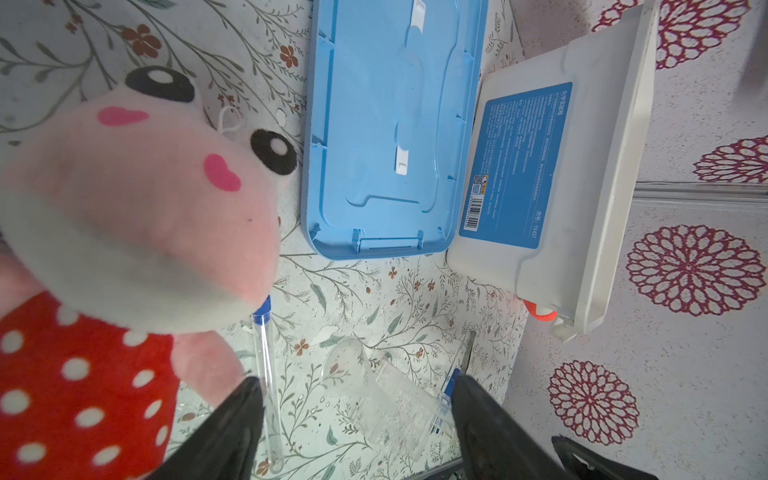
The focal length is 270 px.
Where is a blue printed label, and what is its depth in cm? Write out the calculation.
Location: (524, 119)
Edge pixels: (475, 151), (555, 167)
Size in pixels = √((555 - 475)² + (167 - 151)²) = 82 px
Physical size ≈ 10.0 cm
Distance = focal length · physical size / size in pixels = 270 · 10.0 / 82 = 32.9 cm
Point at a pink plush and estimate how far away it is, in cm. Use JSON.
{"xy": [140, 204], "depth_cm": 9.4}
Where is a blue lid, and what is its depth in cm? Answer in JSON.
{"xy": [396, 54], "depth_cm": 26.6}
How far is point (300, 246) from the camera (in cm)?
23.5
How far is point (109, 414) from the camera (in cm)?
11.1
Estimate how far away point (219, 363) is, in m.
0.134
